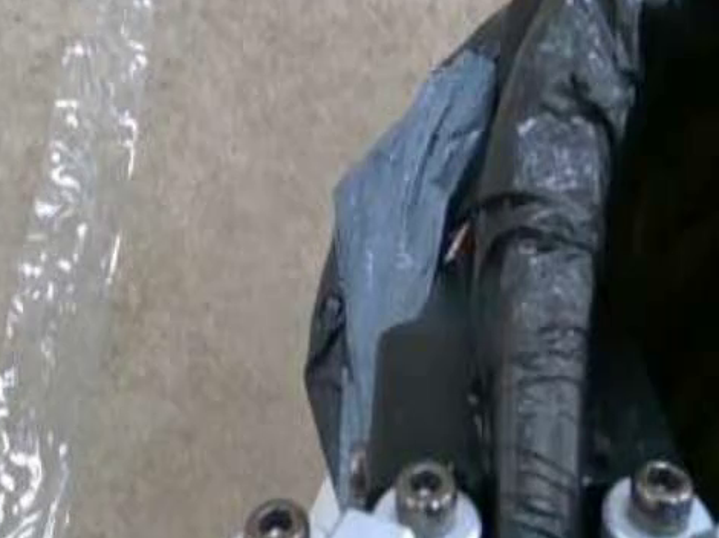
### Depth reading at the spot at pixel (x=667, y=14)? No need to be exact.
0.12 m

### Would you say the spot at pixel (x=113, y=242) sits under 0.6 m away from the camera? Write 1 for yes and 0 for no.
1

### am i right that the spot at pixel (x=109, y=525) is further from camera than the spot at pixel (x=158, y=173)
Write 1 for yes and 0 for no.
0

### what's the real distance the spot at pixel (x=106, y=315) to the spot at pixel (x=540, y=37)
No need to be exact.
0.36 m

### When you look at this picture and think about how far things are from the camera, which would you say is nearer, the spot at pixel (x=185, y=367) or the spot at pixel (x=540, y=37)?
the spot at pixel (x=540, y=37)

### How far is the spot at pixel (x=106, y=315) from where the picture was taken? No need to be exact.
0.43 m

